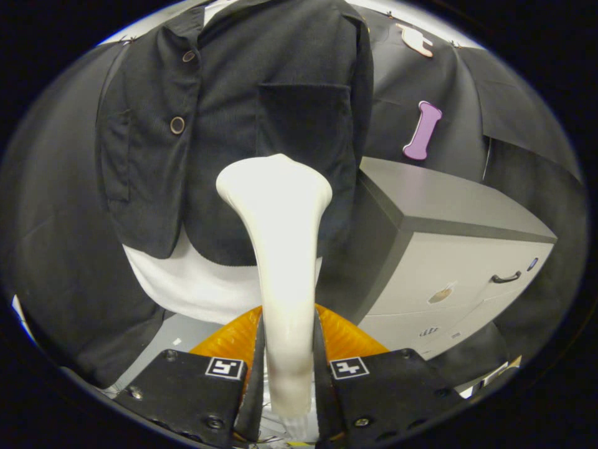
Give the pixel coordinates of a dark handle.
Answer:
(506, 277)

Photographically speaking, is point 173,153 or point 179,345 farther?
point 179,345

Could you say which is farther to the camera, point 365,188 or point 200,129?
point 365,188

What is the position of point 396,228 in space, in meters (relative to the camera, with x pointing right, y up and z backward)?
(0.084, -0.004, -0.159)

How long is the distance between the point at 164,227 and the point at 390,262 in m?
0.262

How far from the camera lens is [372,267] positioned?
200 millimetres

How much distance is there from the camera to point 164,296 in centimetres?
28.0

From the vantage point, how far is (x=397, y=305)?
209 millimetres

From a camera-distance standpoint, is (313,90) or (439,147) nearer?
(313,90)

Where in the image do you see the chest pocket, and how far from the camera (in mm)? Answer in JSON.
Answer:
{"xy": [304, 118], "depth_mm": 185}

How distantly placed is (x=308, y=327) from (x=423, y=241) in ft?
0.430

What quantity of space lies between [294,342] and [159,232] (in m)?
0.225

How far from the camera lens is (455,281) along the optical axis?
0.189 metres

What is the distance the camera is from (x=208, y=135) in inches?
7.04

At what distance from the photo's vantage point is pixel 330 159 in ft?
0.703

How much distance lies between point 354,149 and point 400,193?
98 mm

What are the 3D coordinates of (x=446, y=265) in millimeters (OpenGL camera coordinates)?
(163, -51, -172)

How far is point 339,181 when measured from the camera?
23.4 centimetres

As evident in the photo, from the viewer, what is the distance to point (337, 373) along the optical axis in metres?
0.056
